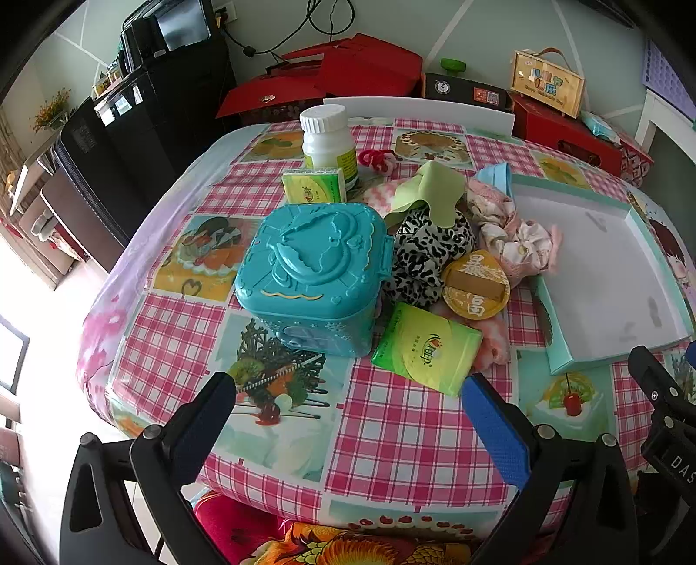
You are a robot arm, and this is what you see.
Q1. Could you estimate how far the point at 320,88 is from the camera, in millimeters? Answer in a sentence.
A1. The depth of the point at 320,88 is 436 millimeters.

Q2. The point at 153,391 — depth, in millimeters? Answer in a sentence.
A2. Relative to the camera, the point at 153,391 sits at a depth of 187 millimeters.

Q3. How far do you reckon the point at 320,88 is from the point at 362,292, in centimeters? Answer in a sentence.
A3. The distance of the point at 320,88 from the point at 362,292 is about 54.8 centimeters.

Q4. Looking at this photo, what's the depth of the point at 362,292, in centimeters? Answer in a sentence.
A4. The distance from the camera to the point at 362,292 is 12.4 centimeters.

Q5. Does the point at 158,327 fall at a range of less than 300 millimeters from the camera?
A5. Yes

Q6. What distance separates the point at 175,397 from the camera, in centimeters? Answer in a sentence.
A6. The point at 175,397 sits 18.4 centimeters from the camera.

